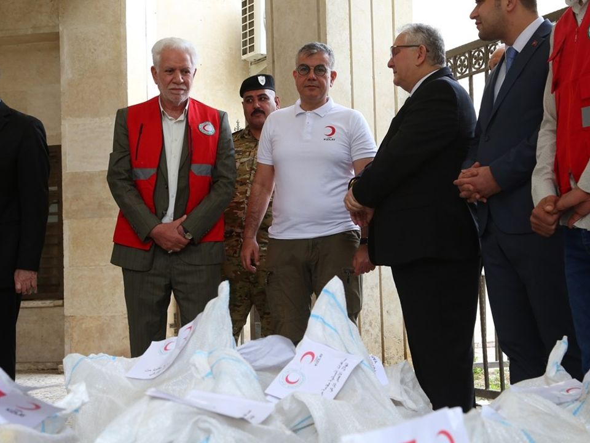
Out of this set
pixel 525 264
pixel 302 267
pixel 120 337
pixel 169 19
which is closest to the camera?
pixel 525 264

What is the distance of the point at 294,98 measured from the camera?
5.22 meters

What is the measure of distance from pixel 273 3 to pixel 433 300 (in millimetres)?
3022

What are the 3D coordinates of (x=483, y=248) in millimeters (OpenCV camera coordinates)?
(669, 95, 2820)

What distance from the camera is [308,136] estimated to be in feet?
12.6

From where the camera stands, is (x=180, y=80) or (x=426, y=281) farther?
(x=180, y=80)

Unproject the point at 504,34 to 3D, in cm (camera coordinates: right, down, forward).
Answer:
(76, -67, 288)

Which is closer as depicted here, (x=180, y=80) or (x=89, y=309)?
(x=180, y=80)

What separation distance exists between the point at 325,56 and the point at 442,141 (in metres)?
1.08

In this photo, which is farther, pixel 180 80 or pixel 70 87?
pixel 70 87

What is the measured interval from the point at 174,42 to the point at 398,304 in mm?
2295

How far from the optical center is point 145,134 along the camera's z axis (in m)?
3.87

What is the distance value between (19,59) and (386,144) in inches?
254

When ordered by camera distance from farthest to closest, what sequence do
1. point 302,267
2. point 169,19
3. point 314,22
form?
point 169,19 > point 314,22 > point 302,267

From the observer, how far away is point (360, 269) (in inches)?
140

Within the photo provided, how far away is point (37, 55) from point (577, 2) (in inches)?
282

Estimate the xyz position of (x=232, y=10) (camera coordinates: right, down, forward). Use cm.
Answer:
(-109, -367, 1395)

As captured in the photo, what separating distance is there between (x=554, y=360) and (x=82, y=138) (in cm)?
649

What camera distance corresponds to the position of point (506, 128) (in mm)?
2784

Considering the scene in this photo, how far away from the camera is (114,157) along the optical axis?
3874 mm

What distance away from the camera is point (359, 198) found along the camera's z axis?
10.5 feet

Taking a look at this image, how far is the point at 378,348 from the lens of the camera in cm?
515

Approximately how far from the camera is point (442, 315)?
3027mm
